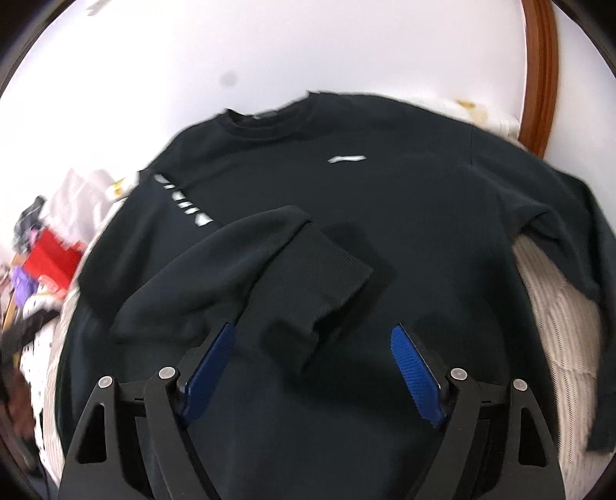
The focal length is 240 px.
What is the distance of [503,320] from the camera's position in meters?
0.129

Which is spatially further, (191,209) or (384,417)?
(191,209)

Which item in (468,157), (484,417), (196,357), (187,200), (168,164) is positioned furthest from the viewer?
(168,164)

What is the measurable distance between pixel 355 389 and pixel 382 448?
0.141ft

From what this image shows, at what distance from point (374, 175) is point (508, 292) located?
197 millimetres

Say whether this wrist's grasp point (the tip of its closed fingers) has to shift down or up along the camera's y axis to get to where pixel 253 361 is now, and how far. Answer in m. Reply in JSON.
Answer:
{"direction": "down", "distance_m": 0.032}

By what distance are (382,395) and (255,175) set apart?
29.9 centimetres

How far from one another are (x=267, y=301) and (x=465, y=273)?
158 millimetres

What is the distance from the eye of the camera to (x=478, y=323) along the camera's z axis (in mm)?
136

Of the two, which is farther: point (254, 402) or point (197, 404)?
point (254, 402)

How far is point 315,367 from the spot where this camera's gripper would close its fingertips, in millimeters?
33

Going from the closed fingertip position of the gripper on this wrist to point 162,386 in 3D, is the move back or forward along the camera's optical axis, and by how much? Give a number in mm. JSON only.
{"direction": "back", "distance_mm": 70}

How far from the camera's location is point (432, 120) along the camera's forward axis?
308 mm

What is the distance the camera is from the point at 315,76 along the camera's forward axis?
1.100 ft

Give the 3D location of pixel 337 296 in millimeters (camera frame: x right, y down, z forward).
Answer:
(18, 26, 165)

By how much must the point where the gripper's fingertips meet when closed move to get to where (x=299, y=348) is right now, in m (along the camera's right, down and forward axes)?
(-0.009, 0.021, 0.018)

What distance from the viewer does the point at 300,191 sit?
273 mm

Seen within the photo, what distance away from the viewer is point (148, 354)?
6.16 inches

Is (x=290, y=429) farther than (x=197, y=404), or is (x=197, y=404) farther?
(x=290, y=429)

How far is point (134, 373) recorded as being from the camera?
14.5 cm

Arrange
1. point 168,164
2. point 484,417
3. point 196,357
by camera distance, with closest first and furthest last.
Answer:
point 484,417 → point 196,357 → point 168,164

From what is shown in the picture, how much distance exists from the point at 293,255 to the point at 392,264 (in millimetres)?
79

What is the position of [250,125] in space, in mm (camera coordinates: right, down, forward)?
(-105, -230, 352)

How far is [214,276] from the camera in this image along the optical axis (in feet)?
0.585

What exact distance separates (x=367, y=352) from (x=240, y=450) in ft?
0.347

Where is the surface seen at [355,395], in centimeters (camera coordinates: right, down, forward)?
(2.6, 8.2, 12.5)

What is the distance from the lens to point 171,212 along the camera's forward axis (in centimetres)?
29.7
